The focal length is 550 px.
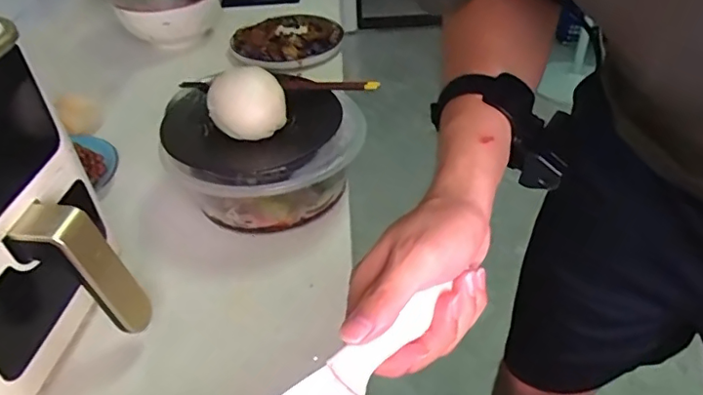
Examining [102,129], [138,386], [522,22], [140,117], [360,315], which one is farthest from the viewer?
[140,117]

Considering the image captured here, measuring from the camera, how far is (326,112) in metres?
0.648

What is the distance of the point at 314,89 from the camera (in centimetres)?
67.9

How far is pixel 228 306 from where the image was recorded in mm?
574

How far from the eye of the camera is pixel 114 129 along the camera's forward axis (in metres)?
0.908

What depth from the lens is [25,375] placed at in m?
0.453

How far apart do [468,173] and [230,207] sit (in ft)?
1.041

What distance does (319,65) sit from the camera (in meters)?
0.977

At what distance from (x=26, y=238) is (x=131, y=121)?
567 millimetres

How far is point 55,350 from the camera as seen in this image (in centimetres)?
48.6

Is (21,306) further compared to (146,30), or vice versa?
(146,30)

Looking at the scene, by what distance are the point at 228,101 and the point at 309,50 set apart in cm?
40.9

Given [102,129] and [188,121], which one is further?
[102,129]

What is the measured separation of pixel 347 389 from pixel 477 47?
283mm

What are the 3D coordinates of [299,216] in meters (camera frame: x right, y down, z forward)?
(-0.059, 0.021, 0.629)

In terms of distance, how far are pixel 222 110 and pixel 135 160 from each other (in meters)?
0.418

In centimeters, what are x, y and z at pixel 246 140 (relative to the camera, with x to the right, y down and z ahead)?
(-11.9, -6.4, 62.4)

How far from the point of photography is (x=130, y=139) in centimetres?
94.9

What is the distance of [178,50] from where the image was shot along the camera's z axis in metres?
1.078

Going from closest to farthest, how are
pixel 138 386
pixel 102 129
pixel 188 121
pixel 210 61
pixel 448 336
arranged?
1. pixel 448 336
2. pixel 138 386
3. pixel 188 121
4. pixel 102 129
5. pixel 210 61

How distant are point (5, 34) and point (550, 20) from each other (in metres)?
0.446

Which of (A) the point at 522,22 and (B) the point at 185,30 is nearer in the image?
(A) the point at 522,22

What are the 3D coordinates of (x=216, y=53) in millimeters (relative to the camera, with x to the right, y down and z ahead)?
(-285, -305, 1158)
